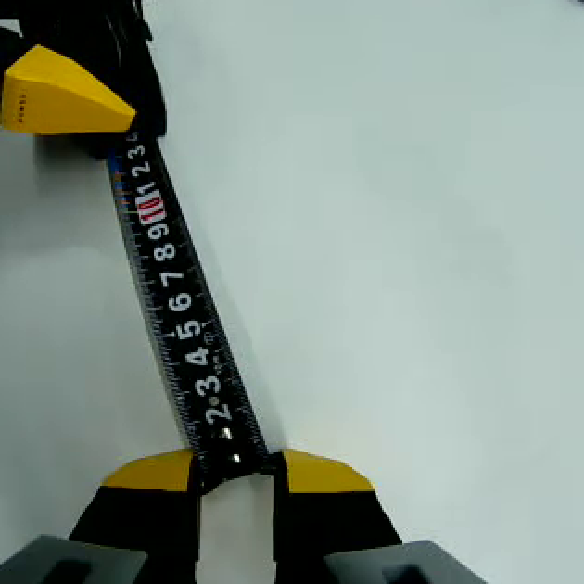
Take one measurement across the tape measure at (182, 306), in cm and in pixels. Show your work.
Real size ~ 2.1 cm
Opposite edges: (146, 320), (209, 297)
Size in the image = sqrt((209 - 146)**2 + (320 - 297)**2) = 67 px
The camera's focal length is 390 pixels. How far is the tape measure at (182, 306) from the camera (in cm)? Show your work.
Distance from the camera = focal length * real size / size in the image = 390 * 2.1 / 67 = 12.2 cm
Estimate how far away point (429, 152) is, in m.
0.161
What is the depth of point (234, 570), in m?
0.109
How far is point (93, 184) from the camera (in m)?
0.167
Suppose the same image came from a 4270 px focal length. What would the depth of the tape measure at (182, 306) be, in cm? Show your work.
Distance from the camera = focal length * real size / size in the image = 4270 * 2.1 / 67 = 133.8 cm
